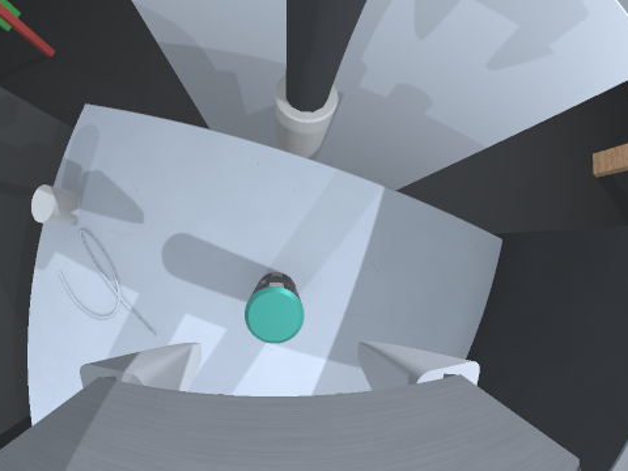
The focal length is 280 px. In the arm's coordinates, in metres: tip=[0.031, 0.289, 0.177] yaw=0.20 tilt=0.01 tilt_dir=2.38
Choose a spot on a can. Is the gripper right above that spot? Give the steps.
Can: at (275, 309)
Where the gripper would land: (279, 313)
Offset right in the picture ≈ -0.003 m
Offset up in the picture ≈ 0.004 m
Picture right, in the arm's axes = (cos(yaw), sin(yaw)) = (cos(0.20), sin(0.20)) = (0.980, 0.199)
Picture up, in the arm's axes = (-sin(yaw), cos(yaw)) = (-0.199, 0.980)
Move = offset right × picture right + offset up × picture up = -0.003 × (0.980, 0.199) + 0.004 × (-0.199, 0.980) = (-0.004, 0.003) m
Target = tip + move = (0.031, 0.289) + (-0.004, 0.003) = (0.027, 0.292) m
Length of the move = √((-0.004)² + 0.003²) = 0.005 m
Lined up (within 0.02 m)? 0.005 < 0.02, so yes
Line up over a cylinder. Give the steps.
Cylinder: at (55, 206)
Where the gripper would land: (279, 313)
Offset right in the picture ≈ -0.321 m
Offset up in the picture ≈ 0.113 m
Picture right, in the arm's axes = (cos(yaw), sin(yaw)) = (cos(0.20), sin(0.20)) = (0.980, 0.199)
Picture up, in the arm's axes = (-sin(yaw), cos(yaw)) = (-0.199, 0.980)
Move = offset right × picture right + offset up × picture up = -0.321 × (0.980, 0.199) + 0.113 × (-0.199, 0.980) = (-0.337, 0.047) m
Target = tip + move = (0.031, 0.289) + (-0.337, 0.047) = (-0.306, 0.336) m
Length of the move = √((-0.337)² + 0.047²) = 0.340 m
Lined up before moving (within 0.02 m)? 0.340 ≥ 0.02, so no
